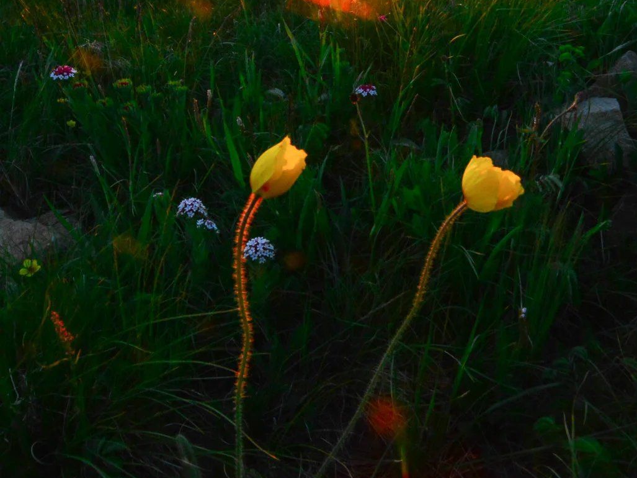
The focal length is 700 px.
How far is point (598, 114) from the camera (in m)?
1.200
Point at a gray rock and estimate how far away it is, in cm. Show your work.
Location: (600, 129)
Endpoints: (583, 101), (624, 159)
Span in the image = √((624 − 583)² + (159 − 101)²) = 71 px
True span ≈ 11.9 cm
Distance from the camera = focal length × true span / span in the image = 700 × 11.9 / 71 = 117.3 cm
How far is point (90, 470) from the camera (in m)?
0.763
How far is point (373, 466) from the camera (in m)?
0.785
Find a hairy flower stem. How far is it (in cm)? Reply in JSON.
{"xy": [245, 331], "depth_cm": 64.3}
